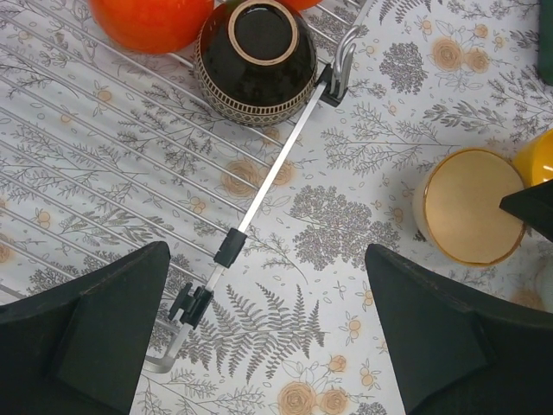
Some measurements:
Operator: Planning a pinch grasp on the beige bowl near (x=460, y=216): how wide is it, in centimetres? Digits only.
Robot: 11.2
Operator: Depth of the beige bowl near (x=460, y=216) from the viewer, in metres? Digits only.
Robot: 0.332
